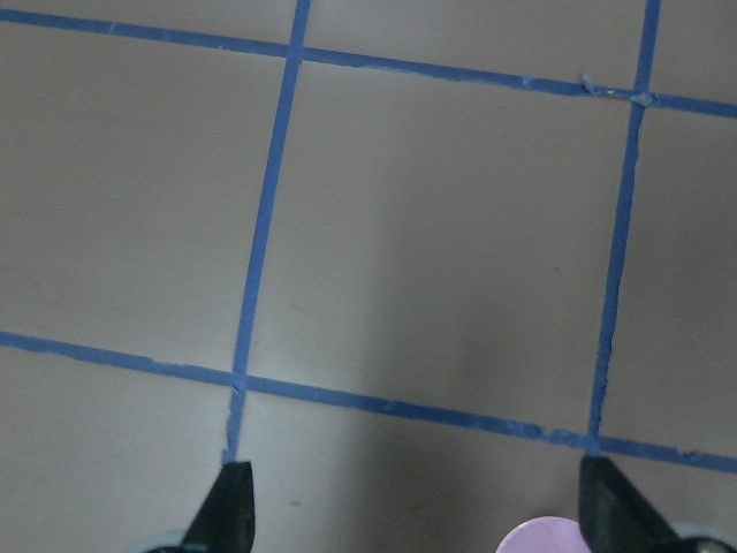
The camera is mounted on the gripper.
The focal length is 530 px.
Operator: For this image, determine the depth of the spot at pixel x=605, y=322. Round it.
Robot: 14 in
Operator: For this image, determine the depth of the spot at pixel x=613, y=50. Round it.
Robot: 15 in
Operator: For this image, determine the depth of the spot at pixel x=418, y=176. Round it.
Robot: 15 in
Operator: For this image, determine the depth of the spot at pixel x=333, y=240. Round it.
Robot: 15 in
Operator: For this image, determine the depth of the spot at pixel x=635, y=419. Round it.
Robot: 14 in
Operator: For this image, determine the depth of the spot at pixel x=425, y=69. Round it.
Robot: 15 in
